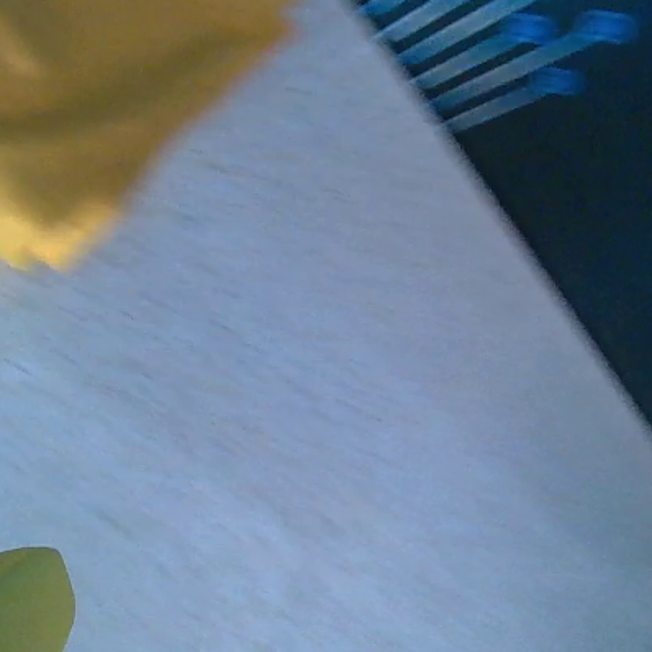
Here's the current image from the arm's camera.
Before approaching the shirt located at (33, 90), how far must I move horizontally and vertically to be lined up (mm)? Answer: 122 left; 54 up
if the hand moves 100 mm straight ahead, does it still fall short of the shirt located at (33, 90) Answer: Yes.
